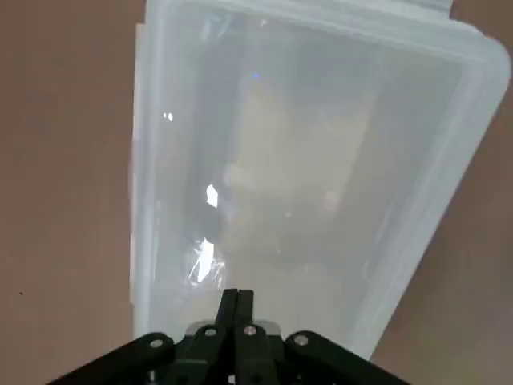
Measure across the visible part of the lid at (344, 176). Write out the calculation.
Real size ≈ 29.1 cm
Opposite edges: (133, 170), (459, 180)
Size in the image = √((459 − 133)² + (180 − 170)²) = 326 px
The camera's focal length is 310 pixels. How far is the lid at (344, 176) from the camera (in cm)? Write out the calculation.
Depth = focal length × real size / size in the image = 310 × 29.1 / 326 = 27.7 cm
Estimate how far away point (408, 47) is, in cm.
22.5
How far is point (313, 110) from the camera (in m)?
0.239
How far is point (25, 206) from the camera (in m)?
0.303
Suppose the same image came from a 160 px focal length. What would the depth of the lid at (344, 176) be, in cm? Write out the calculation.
Depth = focal length × real size / size in the image = 160 × 29.1 / 326 = 14.3 cm
